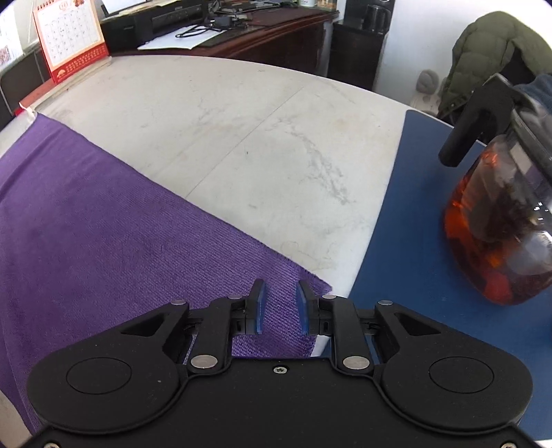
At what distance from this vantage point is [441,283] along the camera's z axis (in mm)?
177

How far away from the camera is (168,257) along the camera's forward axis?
0.18m

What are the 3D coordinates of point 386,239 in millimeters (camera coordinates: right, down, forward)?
(88, 9, 199)

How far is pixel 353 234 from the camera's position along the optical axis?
0.20m

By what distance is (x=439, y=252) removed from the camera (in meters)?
0.19

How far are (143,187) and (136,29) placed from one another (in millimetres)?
728

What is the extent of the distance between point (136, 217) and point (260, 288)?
14.8 centimetres

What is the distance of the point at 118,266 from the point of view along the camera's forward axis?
0.17m

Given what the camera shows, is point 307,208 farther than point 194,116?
No

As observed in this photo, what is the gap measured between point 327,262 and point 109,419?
0.560ft

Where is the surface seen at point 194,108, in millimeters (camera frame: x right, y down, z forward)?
(-111, -157, 303)

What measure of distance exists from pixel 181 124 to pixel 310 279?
23.9cm

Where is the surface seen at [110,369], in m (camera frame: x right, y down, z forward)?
(-0.041, 0.034, 0.046)

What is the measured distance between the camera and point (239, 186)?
0.23 m

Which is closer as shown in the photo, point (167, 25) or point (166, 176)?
point (166, 176)

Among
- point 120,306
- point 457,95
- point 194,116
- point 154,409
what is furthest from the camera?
point 457,95

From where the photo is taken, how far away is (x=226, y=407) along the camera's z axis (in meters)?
0.04

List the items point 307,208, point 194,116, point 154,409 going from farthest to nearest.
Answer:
point 194,116
point 307,208
point 154,409

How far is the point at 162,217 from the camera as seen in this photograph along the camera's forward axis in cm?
20.2

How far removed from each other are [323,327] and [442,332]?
4.7cm

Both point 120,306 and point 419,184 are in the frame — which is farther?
point 419,184

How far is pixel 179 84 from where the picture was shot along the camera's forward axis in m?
0.35

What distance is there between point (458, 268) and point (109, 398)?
0.790 ft
